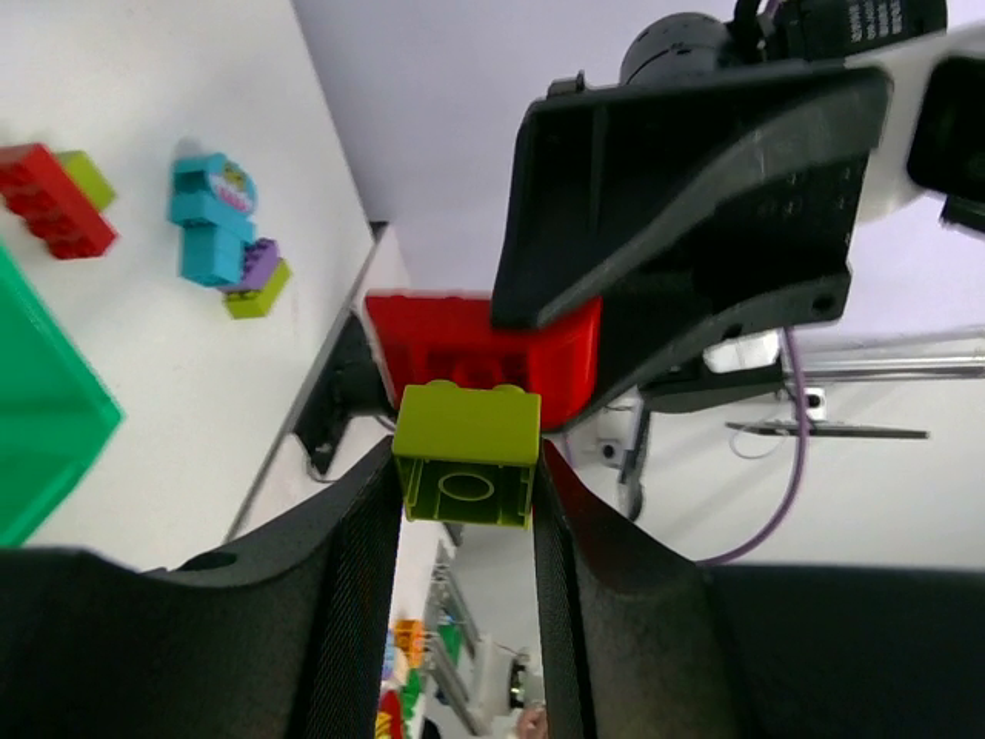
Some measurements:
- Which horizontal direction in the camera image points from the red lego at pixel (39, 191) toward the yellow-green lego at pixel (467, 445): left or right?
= right
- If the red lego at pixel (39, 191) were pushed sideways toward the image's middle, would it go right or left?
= right
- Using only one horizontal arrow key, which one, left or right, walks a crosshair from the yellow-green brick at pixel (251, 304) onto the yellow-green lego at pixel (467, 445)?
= right
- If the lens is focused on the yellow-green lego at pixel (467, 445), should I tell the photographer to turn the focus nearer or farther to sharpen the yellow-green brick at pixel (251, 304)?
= farther
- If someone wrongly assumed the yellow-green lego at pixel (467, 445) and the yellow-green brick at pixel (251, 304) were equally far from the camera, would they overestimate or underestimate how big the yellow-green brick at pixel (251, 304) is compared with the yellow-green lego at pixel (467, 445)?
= underestimate
